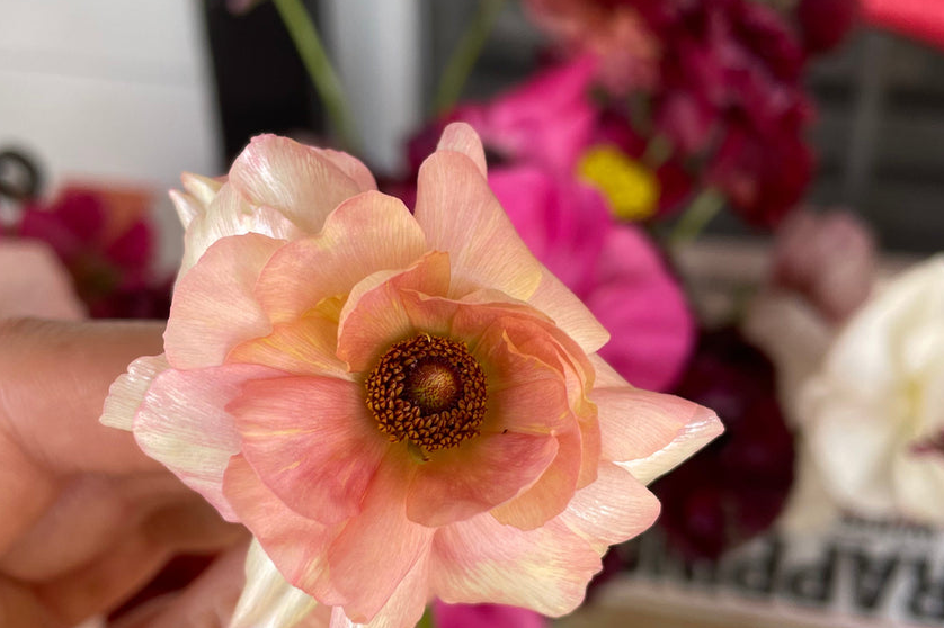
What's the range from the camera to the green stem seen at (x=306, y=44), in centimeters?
38.9 centimeters

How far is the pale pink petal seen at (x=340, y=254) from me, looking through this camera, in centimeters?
18.7 centimeters

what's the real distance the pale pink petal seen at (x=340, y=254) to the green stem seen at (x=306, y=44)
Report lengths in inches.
8.6 inches

